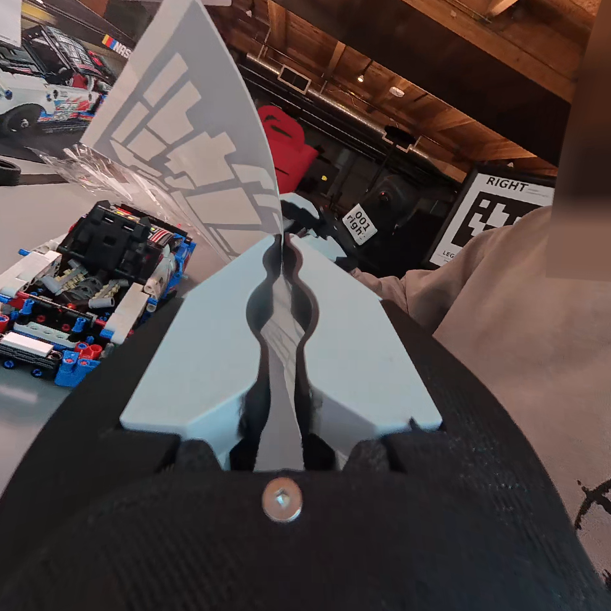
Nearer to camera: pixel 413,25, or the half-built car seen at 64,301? the half-built car seen at 64,301
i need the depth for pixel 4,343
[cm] 18.4 cm
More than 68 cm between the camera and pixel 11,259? no
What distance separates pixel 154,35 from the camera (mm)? 103 mm
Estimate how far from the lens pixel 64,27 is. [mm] 444 mm
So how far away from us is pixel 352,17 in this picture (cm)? 325.6 cm
